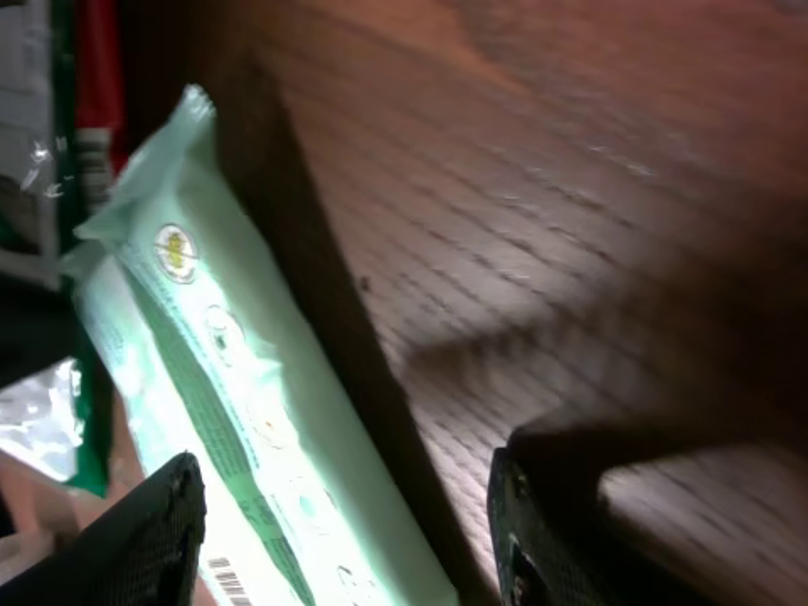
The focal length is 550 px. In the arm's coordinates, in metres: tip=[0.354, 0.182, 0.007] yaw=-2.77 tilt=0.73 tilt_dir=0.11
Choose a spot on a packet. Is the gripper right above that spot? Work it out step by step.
Packet: pixel (260, 394)
Where the gripper would land: (381, 471)
Gap right in the image ≈ -0.022 m
Gap up in the image ≈ 0.012 m
Image right, in the arm's axes = (cos(yaw), sin(yaw)) = (cos(-2.77), sin(-2.77)) = (-0.932, -0.363)
Image up, in the arm's axes = (-sin(yaw), cos(yaw)) = (0.363, -0.932)
Move = gap right · image right + gap up · image up = -0.022 · (-0.932, -0.363) + 0.012 · (0.363, -0.932) = (0.025, -0.003) m
New position = tip + move = (0.354, 0.182) + (0.025, -0.003) = (0.379, 0.179) m
Length of the move = √(0.025² + (-0.003)²) = 0.025 m
Lined up (within 0.02 m)? 0.025 ≥ 0.02, so no
